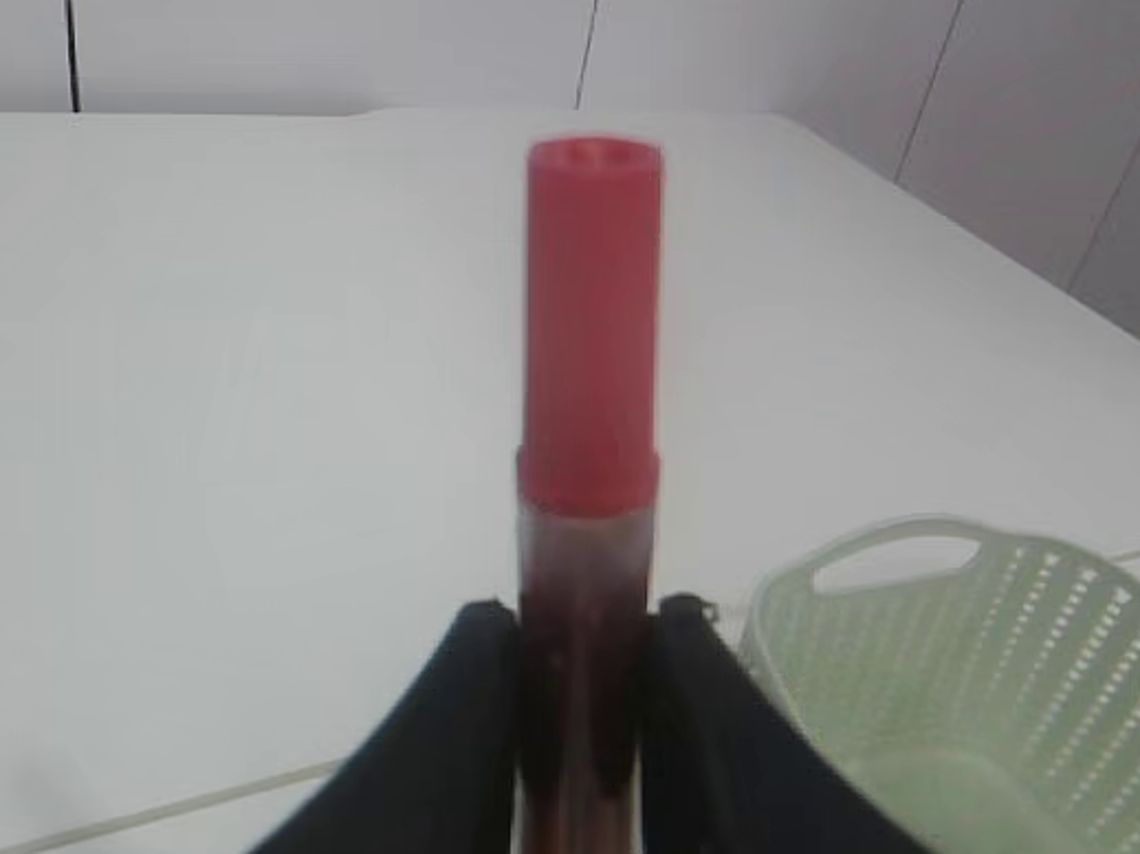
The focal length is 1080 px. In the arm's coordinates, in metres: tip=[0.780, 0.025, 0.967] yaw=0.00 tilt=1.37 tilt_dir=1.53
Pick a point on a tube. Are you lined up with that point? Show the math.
Tube: pixel (593, 340)
Spot straight below the gripper: (581, 676)
Gap right in the image: about -0.008 m
Gap up in the image: about -0.001 m
Image right, in the arm's axes = (cos(yaw), sin(yaw)) = (cos(0.00), sin(0.00)) = (1.000, 0.000)
Image up, in the arm's axes = (-sin(yaw), cos(yaw)) = (0.000, 1.000)
Move = gap right * image right + gap up * image up = -0.008 * (1.000, 0.000) + (-0.001) * (0.000, 1.000) = (-0.008, -0.001) m
New position = tip + move = (0.780, 0.025) + (-0.008, -0.001) = (0.772, 0.024) m
Distance to move = sqrt((-0.008)^2 + (-0.001)^2) = 0.008 m
Lined up (within 0.02 m)? 0.008 < 0.02, so yes
